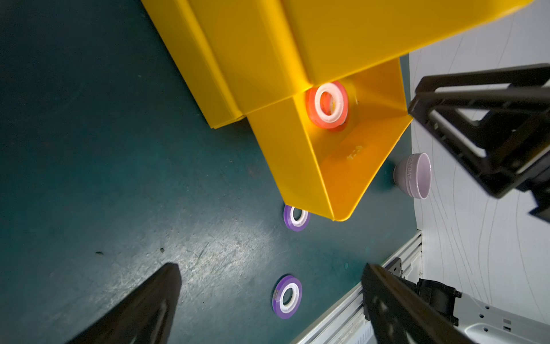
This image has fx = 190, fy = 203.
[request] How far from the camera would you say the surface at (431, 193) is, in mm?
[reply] Maybe 635 millimetres.
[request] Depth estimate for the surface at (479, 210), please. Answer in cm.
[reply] I'd say 55.6 centimetres.
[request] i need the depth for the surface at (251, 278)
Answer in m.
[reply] That's 0.254 metres.
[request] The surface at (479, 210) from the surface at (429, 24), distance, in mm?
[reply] About 755 millimetres.
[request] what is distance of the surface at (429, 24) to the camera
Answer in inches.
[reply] The surface at (429, 24) sits about 2.5 inches away.
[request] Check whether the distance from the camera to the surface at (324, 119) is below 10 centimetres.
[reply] no
